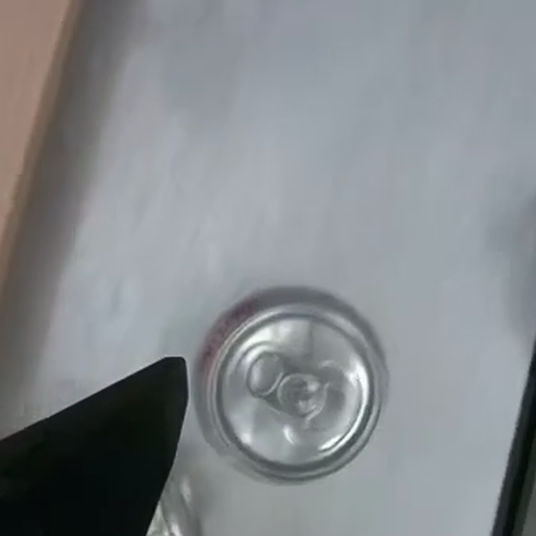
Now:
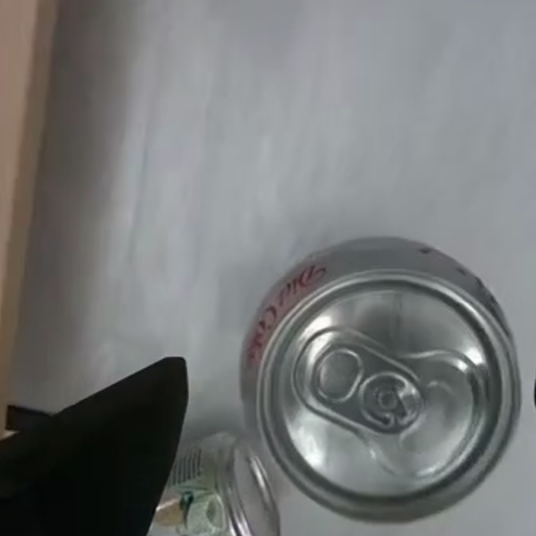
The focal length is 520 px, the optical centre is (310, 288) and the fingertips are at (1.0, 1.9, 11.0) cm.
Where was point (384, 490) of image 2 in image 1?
[293, 460]
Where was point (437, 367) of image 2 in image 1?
[331, 373]
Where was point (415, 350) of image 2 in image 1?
[317, 361]
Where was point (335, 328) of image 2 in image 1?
[264, 343]
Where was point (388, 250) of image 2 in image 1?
[306, 292]
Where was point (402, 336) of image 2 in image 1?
[311, 350]
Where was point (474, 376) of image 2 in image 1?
[356, 382]
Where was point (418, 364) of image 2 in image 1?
[319, 370]
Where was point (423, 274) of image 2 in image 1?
[326, 309]
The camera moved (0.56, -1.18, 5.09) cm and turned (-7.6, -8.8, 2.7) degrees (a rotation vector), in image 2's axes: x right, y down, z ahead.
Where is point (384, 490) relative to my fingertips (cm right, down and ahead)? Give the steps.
Same point in image 1: (293, 460)
Lens distortion: small
Corrected for the turn = (293, 460) rotated by (7.6, 8.8, -2.7) degrees = (379, 386)
Shift in y = 386 - 490 = -104 px
Pixels from centre = 386 - 288 = 98 px
Depth = (focal length * move down - pixels from centre * move ahead) / shift = (520 * (-1.18) - 98 * 5.09) / (-104) = (-613.6 - 498.82) / (-104) = -1112.42 / (-104) = 10.7 cm
Right of the camera = (x - centre x) * depth / focal length = (384 - 310) * 10.7 / 520 = 1.5 cm
Down from the camera = (y - centre y) * depth / focal length = (490 - 288) * 10.7 / 520 = 4.2 cm
From the fingertips = (right, down, depth) - fingertips = (1.5, 4.2, 10.7) - (1.0, 1.9, 11.0) = (0.5, 2.3, -0.3) cm
Would closing now pinch that exact spot? no
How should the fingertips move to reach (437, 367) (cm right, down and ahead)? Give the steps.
Same point in image 1: (331, 373)
Lens distortion: small
Corrected for the turn = (331, 373) rotated by (7.6, 8.8, -2.7) degrees = (414, 301)
Shift in y = 301 - 367 = -66 px
Pixels from centre = 301 - 288 = 13 px
Depth = (focal length * move down - pixels from centre * move ahead) / shift = (520 * (-1.18) - 13 * 5.09) / (-66) = (-613.6 - 66.17) / (-66) = -679.77 / (-66) = 10.3 cm
Right of the camera = (x - centre x) * depth / focal length = (437 - 310) * 10.3 / 520 = 2.5 cm
Down from the camera = (y - centre y) * depth / focal length = (367 - 288) * 10.3 / 520 = 1.6 cm
From the fingertips = (right, down, depth) - fingertips = (2.5, 1.6, 10.3) - (1.0, 1.9, 11.0) = (1.5, -0.3, -0.7) cm
Would closing now pinch that exact spot? yes
